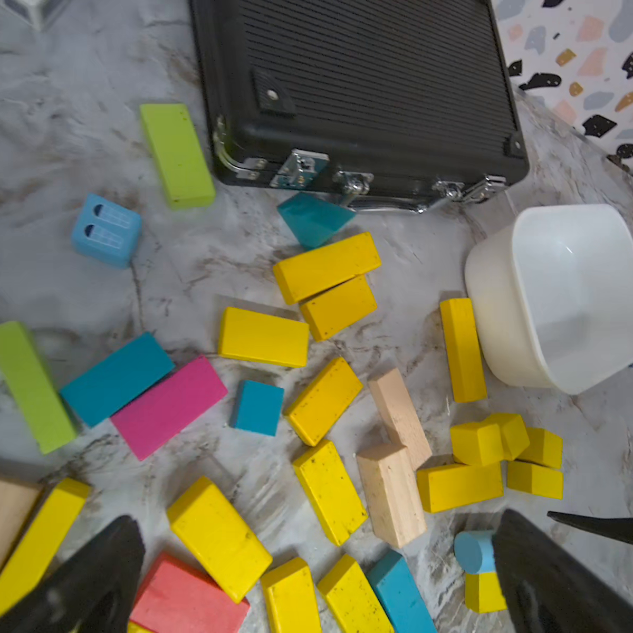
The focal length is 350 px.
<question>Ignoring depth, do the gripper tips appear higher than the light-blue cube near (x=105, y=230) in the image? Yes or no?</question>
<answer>No</answer>
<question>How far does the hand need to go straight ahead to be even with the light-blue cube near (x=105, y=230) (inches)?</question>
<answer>5.5 inches</answer>
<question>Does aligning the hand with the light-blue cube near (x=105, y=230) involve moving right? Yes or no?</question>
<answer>No</answer>
